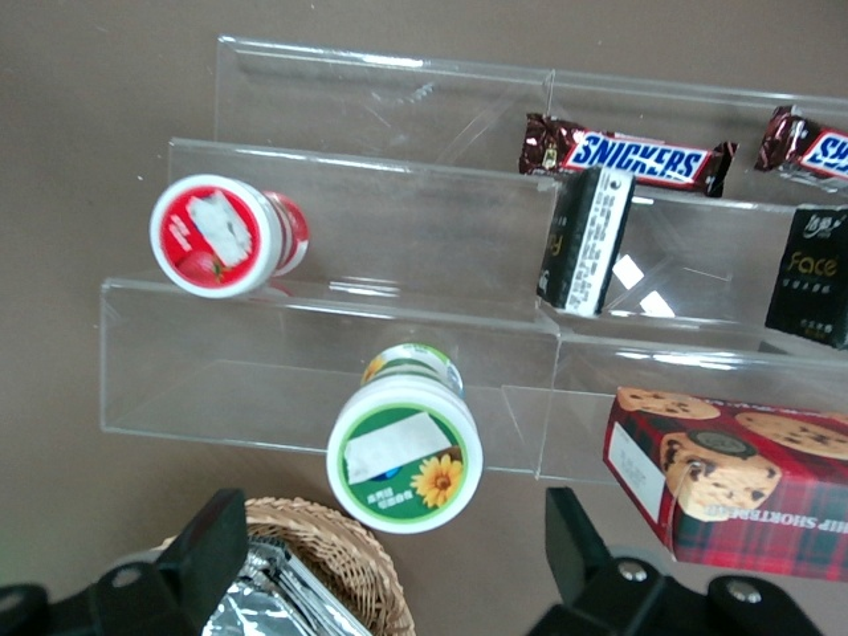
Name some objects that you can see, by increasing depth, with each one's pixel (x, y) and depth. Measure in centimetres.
white tub with green lid: [406, 449], 17.7 cm
red plaid cookie box: [718, 482], 18.1 cm
white tub with red label: [213, 236], 22.6 cm
black small box: [592, 204], 25.3 cm
black small box: [810, 297], 28.0 cm
clear acrylic display stand: [400, 170], 30.6 cm
silver foil packet: [273, 594], 33.8 cm
Snickers candy bar: [804, 150], 34.1 cm
Snickers candy bar: [553, 146], 34.6 cm
wicker basket: [337, 549], 43.2 cm

